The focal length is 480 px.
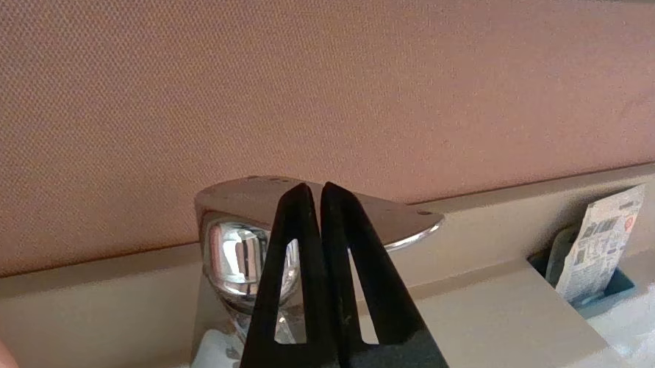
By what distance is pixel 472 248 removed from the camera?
37.3 cm

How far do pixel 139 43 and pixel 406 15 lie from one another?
4.59 inches

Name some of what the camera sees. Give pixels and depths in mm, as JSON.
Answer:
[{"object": "chrome faucet", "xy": [237, 258], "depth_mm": 167}, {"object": "blue holder", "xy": [616, 286], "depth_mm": 461}]

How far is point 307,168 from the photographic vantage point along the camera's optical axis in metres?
0.251

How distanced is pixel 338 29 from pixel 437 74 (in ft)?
0.224

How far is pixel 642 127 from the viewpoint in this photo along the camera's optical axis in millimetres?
394

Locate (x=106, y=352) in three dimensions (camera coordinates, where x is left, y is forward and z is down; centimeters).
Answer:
(12.4, 24.8, 9.4)

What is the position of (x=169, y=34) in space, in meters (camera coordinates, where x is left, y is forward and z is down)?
(0.059, 0.175, -0.055)

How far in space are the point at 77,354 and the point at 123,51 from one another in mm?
168

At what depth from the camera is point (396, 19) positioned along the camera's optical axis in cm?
22.0

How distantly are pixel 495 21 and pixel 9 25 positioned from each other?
8.37 inches

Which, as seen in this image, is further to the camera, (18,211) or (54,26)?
(18,211)

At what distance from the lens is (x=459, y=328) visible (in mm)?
349

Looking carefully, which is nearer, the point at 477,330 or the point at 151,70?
the point at 151,70

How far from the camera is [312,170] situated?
254mm

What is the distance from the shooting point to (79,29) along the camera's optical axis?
158 millimetres

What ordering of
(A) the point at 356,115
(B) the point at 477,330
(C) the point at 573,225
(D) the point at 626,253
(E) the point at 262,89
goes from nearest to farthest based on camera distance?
1. (E) the point at 262,89
2. (A) the point at 356,115
3. (B) the point at 477,330
4. (C) the point at 573,225
5. (D) the point at 626,253

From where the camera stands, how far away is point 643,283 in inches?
20.15
